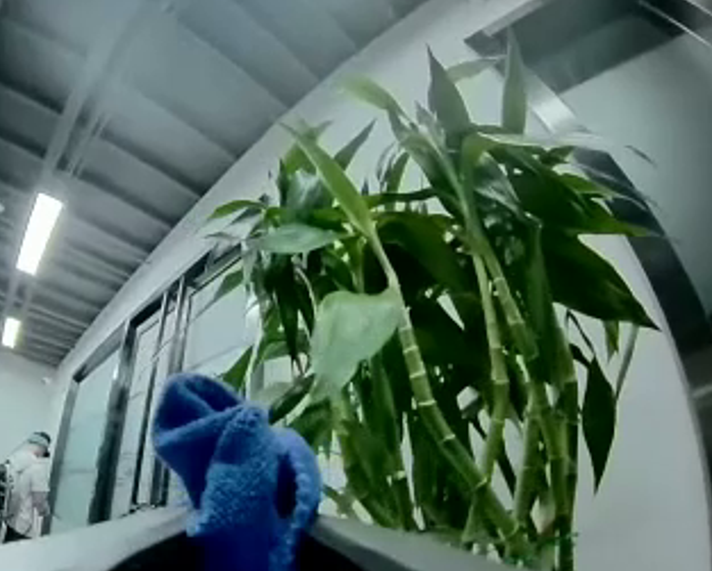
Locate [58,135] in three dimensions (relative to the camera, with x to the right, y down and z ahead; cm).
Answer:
(-192.5, -114.2, 172.9)

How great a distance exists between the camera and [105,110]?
1765 millimetres

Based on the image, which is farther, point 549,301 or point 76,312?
point 76,312

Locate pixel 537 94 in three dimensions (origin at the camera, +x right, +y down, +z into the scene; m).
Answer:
(0.558, -0.567, 0.982)

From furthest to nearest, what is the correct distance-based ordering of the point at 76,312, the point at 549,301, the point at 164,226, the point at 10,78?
1. the point at 76,312
2. the point at 164,226
3. the point at 10,78
4. the point at 549,301

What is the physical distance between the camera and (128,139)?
2.01 m

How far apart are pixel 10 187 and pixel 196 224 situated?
173.8 cm

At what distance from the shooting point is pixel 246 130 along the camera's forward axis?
7.191 feet

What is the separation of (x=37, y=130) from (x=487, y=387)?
2.96 meters

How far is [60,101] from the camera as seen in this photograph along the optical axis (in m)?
1.62

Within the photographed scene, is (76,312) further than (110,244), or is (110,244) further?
(76,312)

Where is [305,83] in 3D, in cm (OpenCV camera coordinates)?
(-24.8, -125.1, 201.3)

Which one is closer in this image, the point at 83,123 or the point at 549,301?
the point at 549,301

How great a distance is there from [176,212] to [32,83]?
146.7 cm

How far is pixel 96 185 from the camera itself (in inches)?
86.35

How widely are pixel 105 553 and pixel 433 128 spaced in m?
0.51

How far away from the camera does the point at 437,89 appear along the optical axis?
0.47 metres

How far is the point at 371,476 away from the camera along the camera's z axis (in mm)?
301

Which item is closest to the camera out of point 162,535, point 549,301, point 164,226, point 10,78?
point 162,535

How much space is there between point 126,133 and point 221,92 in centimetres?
74.0

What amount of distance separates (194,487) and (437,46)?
1.78 metres

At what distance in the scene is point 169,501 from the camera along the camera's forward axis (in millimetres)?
1279

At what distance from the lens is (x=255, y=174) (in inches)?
78.86
